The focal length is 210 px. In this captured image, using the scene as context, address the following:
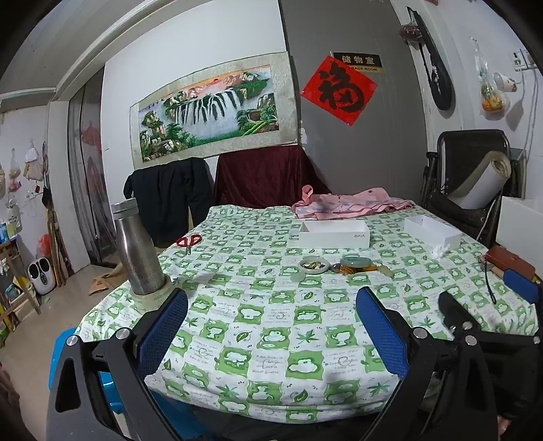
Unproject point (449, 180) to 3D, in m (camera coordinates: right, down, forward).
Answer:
(0.905, -0.260, 0.760)

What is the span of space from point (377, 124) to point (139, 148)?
159.5cm

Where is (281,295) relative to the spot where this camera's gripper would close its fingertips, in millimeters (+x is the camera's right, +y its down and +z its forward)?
(17, 80, 232)

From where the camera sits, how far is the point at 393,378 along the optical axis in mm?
174

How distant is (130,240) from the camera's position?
0.961 ft

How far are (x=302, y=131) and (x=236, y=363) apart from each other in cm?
111.5

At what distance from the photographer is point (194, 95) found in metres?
1.020

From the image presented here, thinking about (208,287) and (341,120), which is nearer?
(208,287)

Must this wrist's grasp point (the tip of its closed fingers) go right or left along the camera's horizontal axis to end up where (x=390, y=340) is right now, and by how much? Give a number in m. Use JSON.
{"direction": "right", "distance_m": 0.050}

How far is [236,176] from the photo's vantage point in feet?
3.224

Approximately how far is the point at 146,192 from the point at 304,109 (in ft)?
3.346

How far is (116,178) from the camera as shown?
4.432 feet

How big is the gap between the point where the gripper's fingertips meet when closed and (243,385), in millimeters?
173

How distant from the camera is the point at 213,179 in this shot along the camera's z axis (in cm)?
117.4

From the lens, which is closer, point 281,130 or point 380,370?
point 380,370

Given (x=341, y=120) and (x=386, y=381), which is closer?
(x=386, y=381)

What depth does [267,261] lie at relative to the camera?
1.623 feet

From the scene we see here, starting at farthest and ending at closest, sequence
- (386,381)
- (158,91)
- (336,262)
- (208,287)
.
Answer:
(158,91), (336,262), (208,287), (386,381)

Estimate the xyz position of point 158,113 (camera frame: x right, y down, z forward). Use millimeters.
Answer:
(-781, -803, 1104)

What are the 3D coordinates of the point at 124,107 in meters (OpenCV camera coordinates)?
(-1.181, -0.985, 1.131)

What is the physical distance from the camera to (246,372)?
0.215 meters

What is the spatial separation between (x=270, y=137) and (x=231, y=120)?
0.829ft

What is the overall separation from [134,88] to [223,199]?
1252mm

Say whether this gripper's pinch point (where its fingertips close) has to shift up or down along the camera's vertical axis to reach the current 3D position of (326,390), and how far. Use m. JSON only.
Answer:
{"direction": "down", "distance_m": 0.151}

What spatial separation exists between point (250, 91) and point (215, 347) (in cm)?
119.0

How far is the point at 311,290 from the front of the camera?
0.366m

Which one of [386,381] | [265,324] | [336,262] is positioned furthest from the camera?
[336,262]
